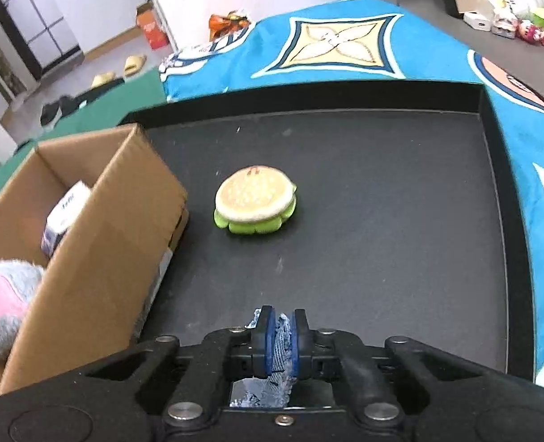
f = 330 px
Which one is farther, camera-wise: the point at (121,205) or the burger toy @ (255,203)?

the burger toy @ (255,203)

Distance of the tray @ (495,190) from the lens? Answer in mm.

~213 millimetres

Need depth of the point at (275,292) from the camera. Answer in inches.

~9 inches

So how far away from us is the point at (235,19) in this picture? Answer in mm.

~1129 millimetres

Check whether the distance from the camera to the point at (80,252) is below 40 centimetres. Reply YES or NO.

YES

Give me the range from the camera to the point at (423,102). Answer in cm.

~27 centimetres

